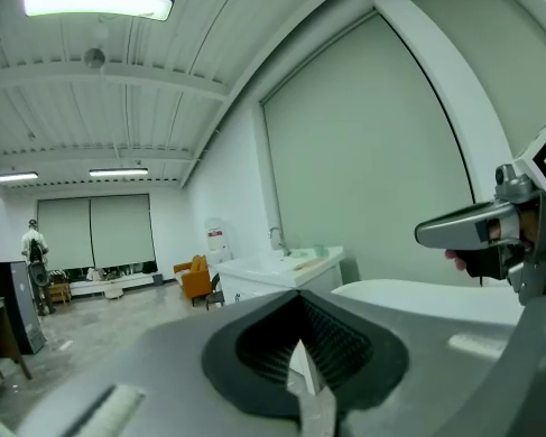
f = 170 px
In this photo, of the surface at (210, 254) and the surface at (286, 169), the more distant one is the surface at (210, 254).
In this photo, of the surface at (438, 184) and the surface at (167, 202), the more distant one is the surface at (167, 202).
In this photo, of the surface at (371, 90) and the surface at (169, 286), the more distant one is the surface at (169, 286).
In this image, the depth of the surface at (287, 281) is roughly 0.7 metres.
